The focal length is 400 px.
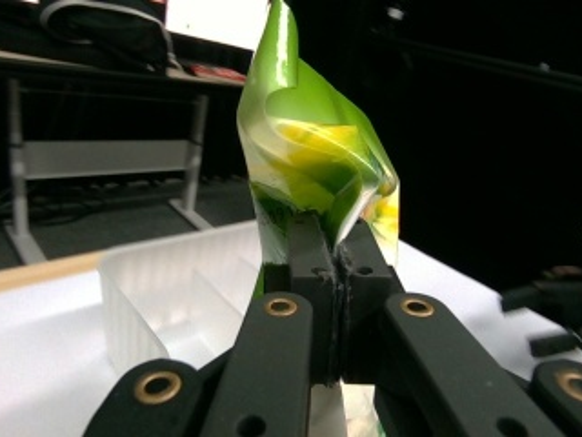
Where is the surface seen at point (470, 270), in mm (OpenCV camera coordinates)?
(641, 185, 1409)

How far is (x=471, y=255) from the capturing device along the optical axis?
1.400 meters

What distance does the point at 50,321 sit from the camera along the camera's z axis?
1.131 feet

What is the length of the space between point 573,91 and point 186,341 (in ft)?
4.162

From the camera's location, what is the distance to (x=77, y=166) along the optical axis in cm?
158.5

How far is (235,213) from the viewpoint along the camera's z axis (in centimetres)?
215.9

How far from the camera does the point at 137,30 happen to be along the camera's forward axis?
3.529 feet

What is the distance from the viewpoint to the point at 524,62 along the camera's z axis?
1.214m

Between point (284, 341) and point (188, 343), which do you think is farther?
point (188, 343)

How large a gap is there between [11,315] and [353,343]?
37.1 cm

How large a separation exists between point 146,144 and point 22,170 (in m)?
0.502

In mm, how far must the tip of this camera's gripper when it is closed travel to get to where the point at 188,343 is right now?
289

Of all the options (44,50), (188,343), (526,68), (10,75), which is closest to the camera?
(188,343)

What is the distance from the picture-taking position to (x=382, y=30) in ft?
5.139

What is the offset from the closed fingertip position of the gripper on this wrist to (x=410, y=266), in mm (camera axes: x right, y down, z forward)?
(172, 67, 489)

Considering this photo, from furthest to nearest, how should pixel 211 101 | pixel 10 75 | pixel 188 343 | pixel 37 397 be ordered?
pixel 211 101 > pixel 10 75 > pixel 188 343 > pixel 37 397

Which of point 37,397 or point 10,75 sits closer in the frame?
point 37,397

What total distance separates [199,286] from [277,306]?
0.318 metres

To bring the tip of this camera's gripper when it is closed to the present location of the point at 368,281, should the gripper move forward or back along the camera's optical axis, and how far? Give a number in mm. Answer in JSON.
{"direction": "back", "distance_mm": 33}

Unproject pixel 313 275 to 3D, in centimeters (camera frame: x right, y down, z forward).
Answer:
(0.5, 1.1, 7.9)

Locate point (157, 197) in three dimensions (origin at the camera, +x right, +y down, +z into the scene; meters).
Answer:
(-0.728, -0.114, 2.138)

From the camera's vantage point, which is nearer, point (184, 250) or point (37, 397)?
point (37, 397)

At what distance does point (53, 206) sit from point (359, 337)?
6.661 ft

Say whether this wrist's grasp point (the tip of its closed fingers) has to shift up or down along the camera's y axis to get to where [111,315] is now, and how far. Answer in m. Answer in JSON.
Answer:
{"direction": "down", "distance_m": 0.069}

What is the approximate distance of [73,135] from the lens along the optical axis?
1680 mm

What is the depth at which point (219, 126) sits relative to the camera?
2.340 metres

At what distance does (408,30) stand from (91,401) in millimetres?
1597
